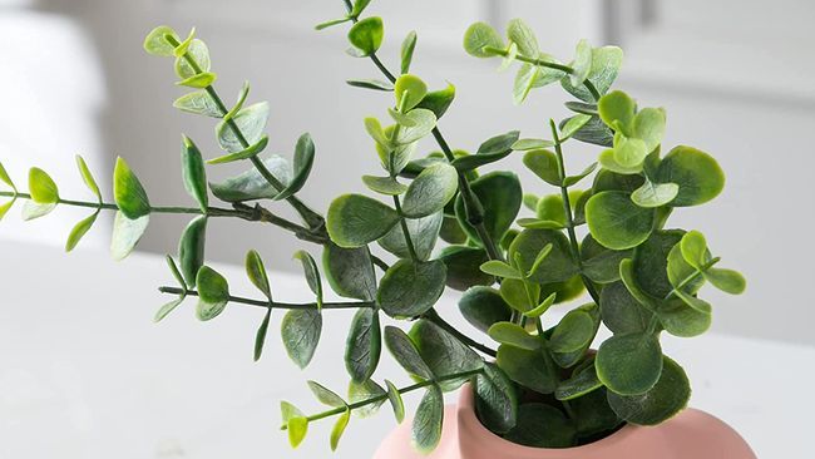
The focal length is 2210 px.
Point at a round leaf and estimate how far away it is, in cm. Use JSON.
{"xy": [655, 398], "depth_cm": 74.7}
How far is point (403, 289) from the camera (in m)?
0.734
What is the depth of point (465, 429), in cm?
76.6
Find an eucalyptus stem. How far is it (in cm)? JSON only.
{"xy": [462, 176], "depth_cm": 75.3}
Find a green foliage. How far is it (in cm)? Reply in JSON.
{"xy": [502, 251], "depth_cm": 77.8}
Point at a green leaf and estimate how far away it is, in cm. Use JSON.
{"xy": [252, 182], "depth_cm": 74.1}
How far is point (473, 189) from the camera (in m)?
0.776
